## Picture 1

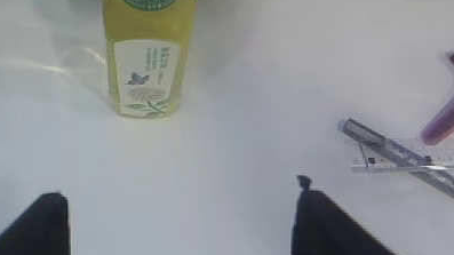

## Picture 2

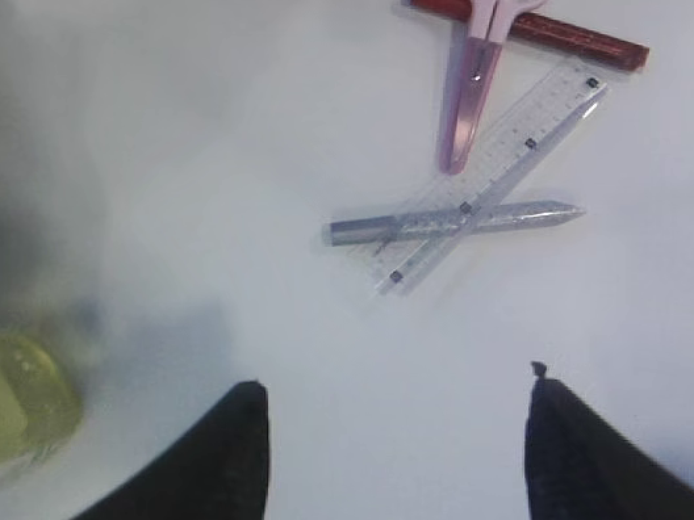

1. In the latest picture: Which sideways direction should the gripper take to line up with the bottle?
left
